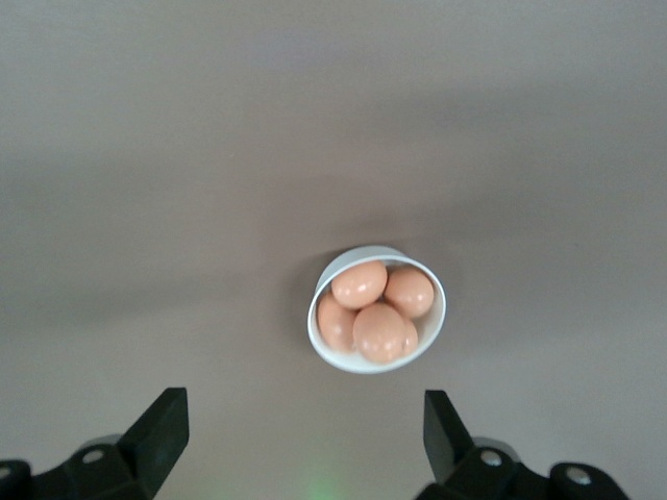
Question: Compute the offset of the egg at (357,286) from the fingertips (where they meet when closed) in the camera frame, x right, y down, z forward, in millimetres.
Answer: (28, -32, 154)

